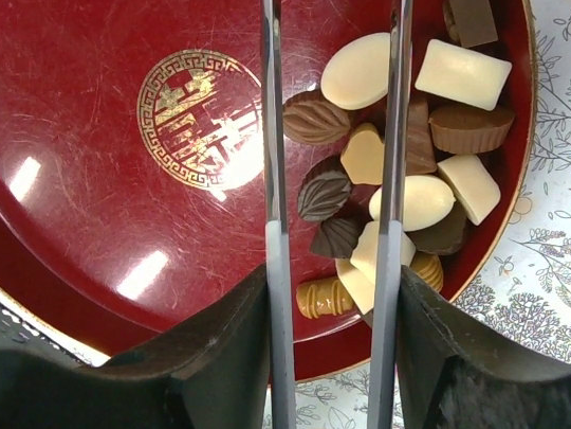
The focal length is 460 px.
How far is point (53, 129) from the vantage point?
9.86 inches

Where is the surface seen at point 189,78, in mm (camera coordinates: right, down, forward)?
(-45, -65, 225)

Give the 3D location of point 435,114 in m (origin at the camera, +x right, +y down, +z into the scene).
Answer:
(0.067, -0.044, 0.198)

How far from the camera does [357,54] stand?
0.192 m

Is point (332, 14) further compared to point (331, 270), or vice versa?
point (331, 270)

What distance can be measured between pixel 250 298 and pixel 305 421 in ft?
0.784

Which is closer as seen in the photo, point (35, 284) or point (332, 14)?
point (332, 14)

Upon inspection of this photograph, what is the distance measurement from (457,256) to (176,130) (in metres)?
0.155

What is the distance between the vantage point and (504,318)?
0.831 ft

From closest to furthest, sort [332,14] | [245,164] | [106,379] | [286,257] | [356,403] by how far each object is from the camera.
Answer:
[106,379], [286,257], [332,14], [245,164], [356,403]

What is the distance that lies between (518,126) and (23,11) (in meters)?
0.233

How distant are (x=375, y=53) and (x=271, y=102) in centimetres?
8.2

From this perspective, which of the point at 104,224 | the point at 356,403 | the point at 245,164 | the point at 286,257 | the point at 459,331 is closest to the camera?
the point at 459,331

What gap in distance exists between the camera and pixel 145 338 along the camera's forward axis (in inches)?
11.57

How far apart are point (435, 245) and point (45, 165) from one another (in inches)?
8.24

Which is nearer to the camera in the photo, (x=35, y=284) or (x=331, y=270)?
(x=331, y=270)

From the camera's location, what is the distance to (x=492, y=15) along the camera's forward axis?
17.2 centimetres

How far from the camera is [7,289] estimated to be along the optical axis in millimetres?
272

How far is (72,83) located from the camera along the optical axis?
238 millimetres

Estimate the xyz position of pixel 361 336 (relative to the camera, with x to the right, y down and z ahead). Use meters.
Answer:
(0.044, 0.070, 0.259)

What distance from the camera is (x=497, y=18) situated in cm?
17.7

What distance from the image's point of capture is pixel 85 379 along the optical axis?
4.4 cm

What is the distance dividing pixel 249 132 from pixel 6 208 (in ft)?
0.498
